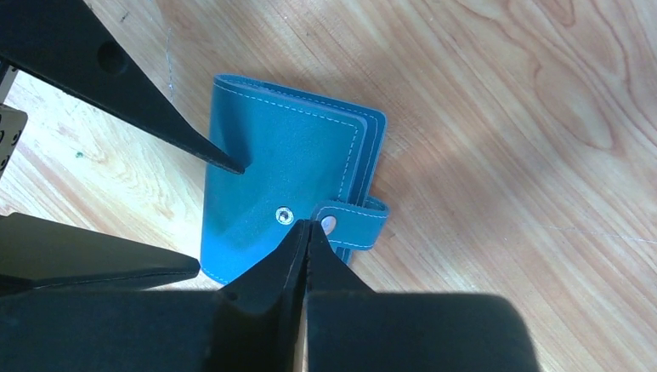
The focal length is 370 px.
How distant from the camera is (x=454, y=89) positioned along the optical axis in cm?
15.2

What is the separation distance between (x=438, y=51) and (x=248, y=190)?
0.331 feet

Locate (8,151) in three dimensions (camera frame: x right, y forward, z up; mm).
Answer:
(-115, 128, 13)

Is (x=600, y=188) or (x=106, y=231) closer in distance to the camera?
(x=600, y=188)

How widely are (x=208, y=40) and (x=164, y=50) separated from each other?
25 mm

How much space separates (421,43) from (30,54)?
0.420 ft

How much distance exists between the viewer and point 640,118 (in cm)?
14.1

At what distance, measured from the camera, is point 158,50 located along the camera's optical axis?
174 mm

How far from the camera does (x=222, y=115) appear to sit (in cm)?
15.9

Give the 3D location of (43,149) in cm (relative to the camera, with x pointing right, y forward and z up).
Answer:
(-17.1, 21.5, 2.2)

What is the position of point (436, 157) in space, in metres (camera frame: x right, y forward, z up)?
(0.048, 0.165, 0.013)

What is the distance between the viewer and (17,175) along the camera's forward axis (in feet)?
0.747

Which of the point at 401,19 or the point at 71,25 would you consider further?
the point at 401,19

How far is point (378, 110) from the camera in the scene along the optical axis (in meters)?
0.162

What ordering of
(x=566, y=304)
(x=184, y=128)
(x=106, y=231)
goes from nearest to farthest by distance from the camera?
(x=184, y=128)
(x=566, y=304)
(x=106, y=231)

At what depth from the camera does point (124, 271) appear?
122 mm

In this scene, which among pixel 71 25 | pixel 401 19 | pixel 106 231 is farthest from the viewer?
pixel 106 231

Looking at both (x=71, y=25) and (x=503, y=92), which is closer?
(x=71, y=25)

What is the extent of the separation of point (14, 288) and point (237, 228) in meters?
0.092

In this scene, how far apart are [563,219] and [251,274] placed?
14.3 centimetres

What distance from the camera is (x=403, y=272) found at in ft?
0.629

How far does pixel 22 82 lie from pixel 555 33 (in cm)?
26.4

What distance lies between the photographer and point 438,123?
0.521 ft
